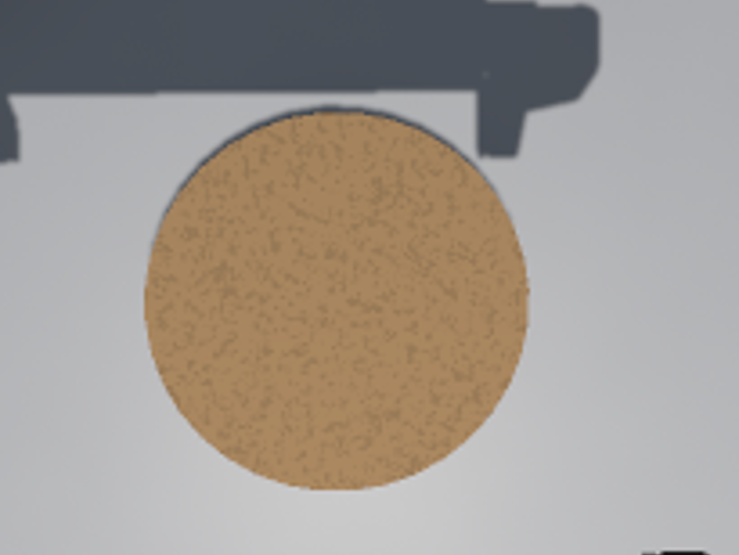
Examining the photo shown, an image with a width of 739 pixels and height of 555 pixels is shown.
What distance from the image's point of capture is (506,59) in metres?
0.22

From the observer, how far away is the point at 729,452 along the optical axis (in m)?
0.25

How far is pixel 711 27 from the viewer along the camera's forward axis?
0.733 ft

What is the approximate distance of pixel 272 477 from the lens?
0.23 meters

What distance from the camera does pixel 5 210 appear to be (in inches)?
8.69

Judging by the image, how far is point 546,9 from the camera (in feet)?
0.72
